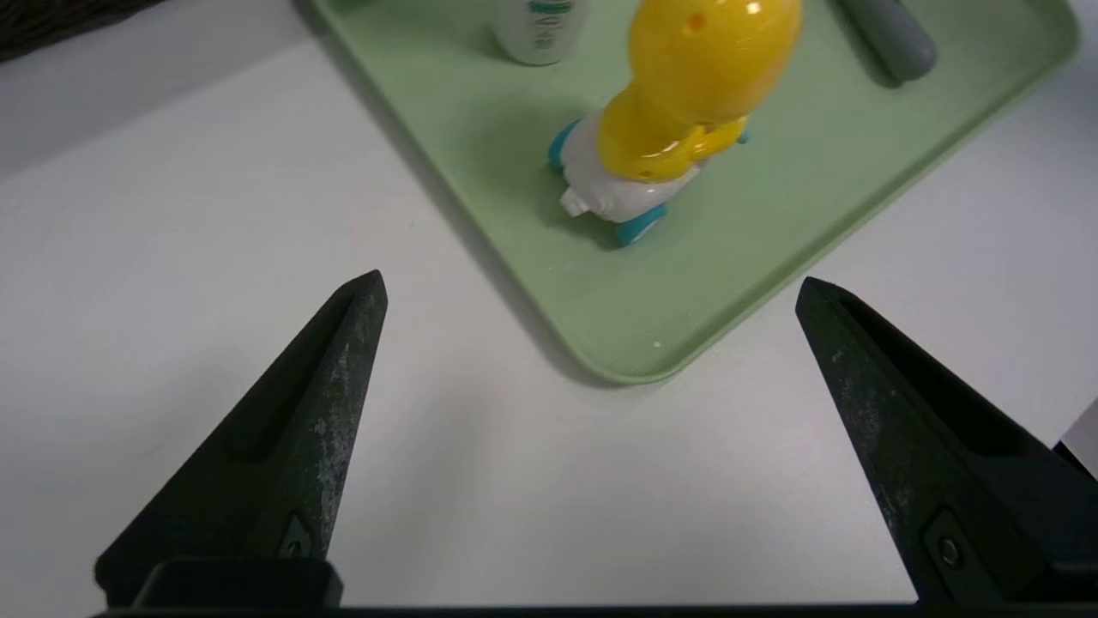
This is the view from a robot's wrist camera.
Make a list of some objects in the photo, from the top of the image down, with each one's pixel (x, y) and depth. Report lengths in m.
1. gray marker: [905, 49], 0.292 m
2. yellow toy figurine: [700, 68], 0.164 m
3. green tray: [833, 145], 0.290 m

